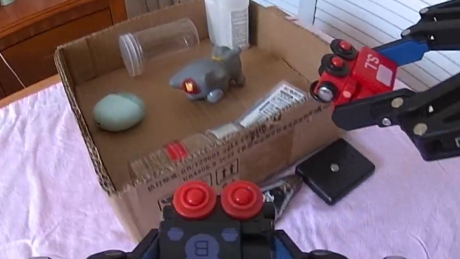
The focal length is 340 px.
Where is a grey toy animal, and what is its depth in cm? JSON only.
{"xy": [208, 76], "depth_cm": 31.3}
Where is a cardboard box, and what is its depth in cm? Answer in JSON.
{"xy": [284, 52], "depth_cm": 39.4}
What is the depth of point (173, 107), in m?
0.358
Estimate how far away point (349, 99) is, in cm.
18.8
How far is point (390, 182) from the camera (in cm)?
30.3
